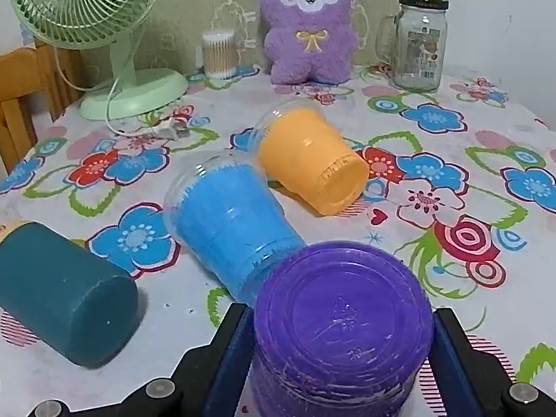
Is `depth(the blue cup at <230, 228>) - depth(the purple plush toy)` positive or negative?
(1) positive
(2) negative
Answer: 2
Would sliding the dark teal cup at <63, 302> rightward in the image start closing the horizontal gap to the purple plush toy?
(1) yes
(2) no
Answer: 1
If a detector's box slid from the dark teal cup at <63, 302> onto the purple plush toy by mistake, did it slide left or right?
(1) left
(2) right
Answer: 2
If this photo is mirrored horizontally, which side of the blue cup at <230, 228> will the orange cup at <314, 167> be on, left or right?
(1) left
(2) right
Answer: 1
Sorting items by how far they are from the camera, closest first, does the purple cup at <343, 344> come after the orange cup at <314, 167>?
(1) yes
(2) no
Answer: 2
